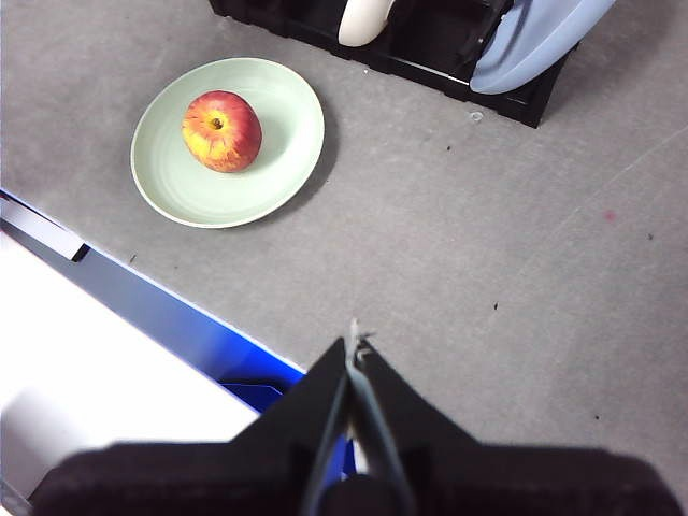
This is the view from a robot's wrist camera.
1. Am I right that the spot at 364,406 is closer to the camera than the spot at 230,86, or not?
Yep
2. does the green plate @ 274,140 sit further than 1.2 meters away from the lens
Nope
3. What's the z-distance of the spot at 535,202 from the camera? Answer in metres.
Approx. 0.448 meters
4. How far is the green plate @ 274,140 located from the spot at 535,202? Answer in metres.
Approx. 0.267 meters
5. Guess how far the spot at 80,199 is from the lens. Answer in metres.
Approx. 0.506 meters
